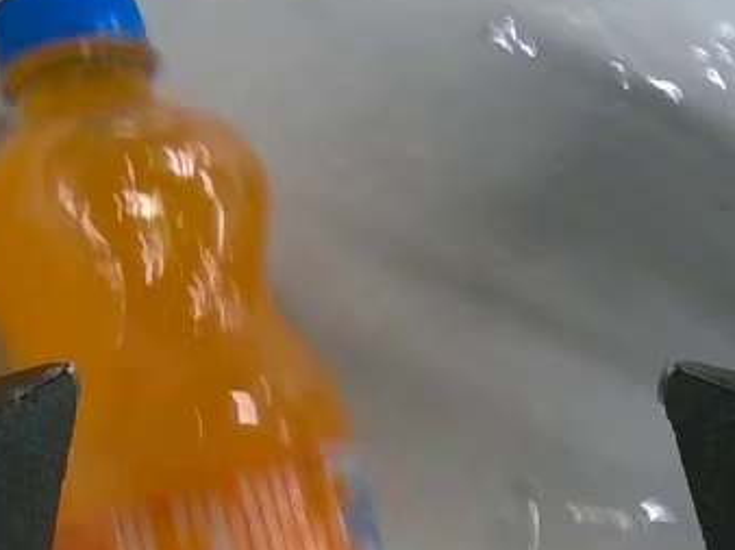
Checking: how far is the bottle seen at (198, 546) from my camera right now?
a. 11.9 centimetres
b. 19.6 centimetres

a.

Estimate how far from the lens the spot at pixel (631, 351) is.
a. 21.8 centimetres
b. 10.6 centimetres

a.

I'd like the distance from the camera to the spot at pixel (464, 414).
a. 39.7 centimetres
b. 27.6 centimetres
c. 19.2 centimetres
d. 57.2 centimetres

c.

Calculate the distance from the bottle seen at (198, 546) to the spot at pixel (631, 351).
a. 48.9 centimetres
b. 13.5 centimetres
c. 93.0 centimetres
d. 25.7 centimetres

b.

